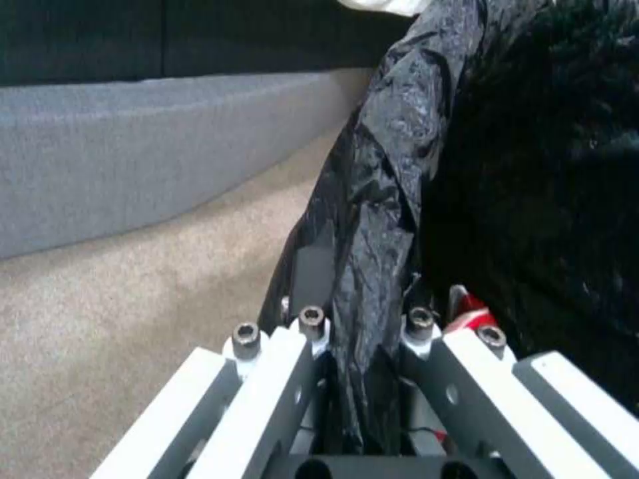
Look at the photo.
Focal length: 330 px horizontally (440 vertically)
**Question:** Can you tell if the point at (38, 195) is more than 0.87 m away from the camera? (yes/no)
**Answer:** No.

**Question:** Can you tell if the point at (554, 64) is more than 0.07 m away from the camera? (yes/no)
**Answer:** Yes.

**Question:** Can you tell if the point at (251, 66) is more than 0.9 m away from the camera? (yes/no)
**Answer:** No.

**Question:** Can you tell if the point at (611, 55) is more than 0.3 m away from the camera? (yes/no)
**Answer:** No.

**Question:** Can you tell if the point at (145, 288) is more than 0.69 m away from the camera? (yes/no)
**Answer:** No.

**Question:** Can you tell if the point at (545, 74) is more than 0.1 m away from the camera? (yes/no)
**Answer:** Yes.

